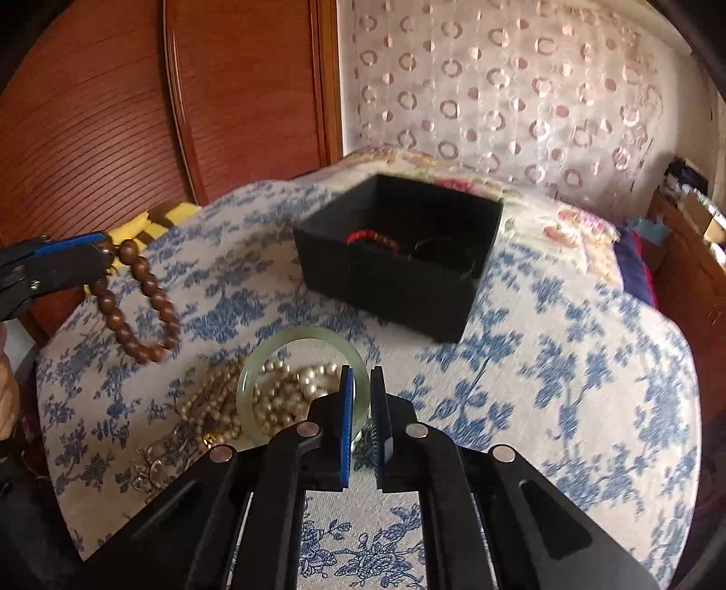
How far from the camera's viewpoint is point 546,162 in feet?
4.631

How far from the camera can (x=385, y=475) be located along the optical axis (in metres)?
0.068

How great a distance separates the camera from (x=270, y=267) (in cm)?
24.9

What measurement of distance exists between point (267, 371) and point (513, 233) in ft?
2.986

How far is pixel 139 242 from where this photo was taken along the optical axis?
0.491m

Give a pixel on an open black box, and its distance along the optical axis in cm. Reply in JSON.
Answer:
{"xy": [390, 291], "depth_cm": 17.5}

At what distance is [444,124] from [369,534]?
2.166 metres

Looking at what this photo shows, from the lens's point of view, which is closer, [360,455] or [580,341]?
[360,455]

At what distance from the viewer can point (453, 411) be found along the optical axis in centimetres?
14.8

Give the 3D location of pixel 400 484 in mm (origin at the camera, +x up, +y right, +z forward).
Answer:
(-51, 11, 68)

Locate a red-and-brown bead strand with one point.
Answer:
(370, 238)

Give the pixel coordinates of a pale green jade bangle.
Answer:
(254, 368)

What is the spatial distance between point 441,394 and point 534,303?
0.121 meters

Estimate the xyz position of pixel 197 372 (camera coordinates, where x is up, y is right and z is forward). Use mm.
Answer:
(-47, -118, 172)

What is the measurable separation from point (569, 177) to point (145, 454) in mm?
2229

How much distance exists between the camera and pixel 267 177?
1.023m

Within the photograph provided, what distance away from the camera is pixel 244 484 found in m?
0.063

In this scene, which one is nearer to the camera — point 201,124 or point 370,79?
point 201,124

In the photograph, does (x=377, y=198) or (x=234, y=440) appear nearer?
(x=234, y=440)

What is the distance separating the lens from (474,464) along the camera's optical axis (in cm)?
6.9
